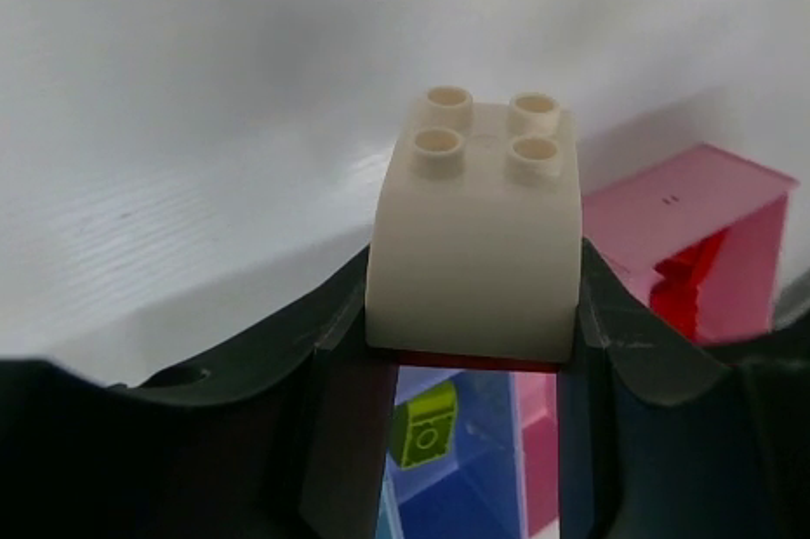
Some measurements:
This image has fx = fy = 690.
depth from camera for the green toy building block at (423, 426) 384 millimeters
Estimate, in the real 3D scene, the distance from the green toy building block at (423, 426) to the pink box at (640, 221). 171 millimeters
